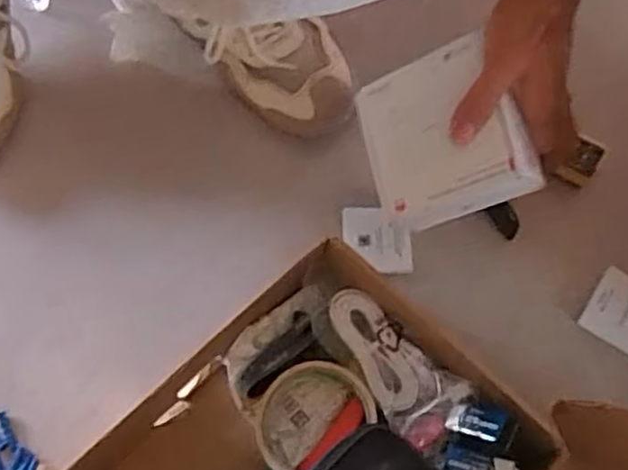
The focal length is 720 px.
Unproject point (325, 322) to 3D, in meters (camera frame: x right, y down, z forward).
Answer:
(0.009, 0.068, 0.553)

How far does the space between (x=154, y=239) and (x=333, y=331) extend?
0.641 ft

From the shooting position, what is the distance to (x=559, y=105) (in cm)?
56.2

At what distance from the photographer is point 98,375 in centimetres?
55.5

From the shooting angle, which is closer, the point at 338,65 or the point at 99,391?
the point at 99,391

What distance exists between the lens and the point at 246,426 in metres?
0.54

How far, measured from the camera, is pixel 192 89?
0.71 m

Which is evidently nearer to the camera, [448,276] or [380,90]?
[380,90]

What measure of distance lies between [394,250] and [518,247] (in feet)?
0.40

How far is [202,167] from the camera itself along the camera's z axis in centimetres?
68.4

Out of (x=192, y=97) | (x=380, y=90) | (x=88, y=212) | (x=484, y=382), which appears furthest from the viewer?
(x=192, y=97)

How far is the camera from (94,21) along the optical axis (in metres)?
0.71

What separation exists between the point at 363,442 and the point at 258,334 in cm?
12.4

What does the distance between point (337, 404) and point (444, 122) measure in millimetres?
223

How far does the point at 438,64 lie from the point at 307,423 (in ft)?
0.93

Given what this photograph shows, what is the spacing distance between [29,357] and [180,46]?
0.31m

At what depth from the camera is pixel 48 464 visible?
516 mm

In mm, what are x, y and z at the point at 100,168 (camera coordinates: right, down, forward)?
(-203, -63, 672)

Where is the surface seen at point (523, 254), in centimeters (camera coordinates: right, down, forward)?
(18.6, 1.9, 65.7)

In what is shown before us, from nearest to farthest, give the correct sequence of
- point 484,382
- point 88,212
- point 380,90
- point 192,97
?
point 484,382
point 380,90
point 88,212
point 192,97

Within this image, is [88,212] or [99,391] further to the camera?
[88,212]

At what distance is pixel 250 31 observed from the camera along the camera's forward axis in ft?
2.06

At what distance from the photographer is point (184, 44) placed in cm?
66.2
